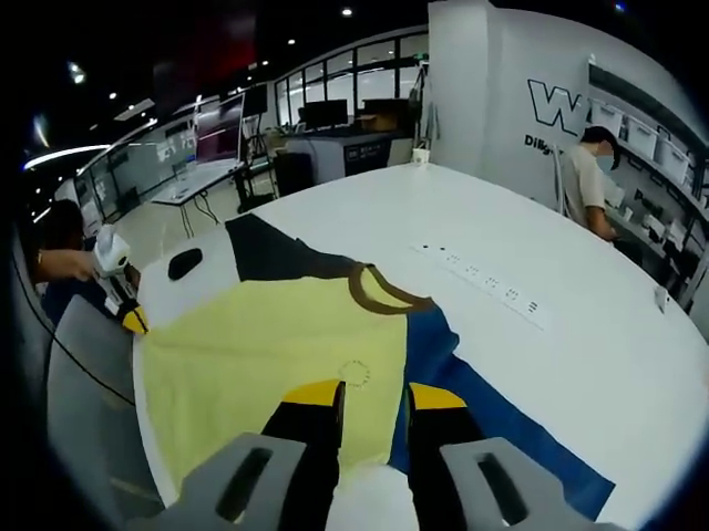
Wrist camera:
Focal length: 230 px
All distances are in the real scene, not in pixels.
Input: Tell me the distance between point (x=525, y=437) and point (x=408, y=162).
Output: 2.60 metres.
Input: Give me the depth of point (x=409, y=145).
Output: 2.21 metres.
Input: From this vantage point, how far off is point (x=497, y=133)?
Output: 1.80 metres.
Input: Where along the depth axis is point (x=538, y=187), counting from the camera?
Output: 1.77 metres.
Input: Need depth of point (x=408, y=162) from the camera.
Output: 2.33 metres.
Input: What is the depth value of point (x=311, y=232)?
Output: 0.49 metres.
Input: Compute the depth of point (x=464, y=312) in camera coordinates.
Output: 0.32 metres.
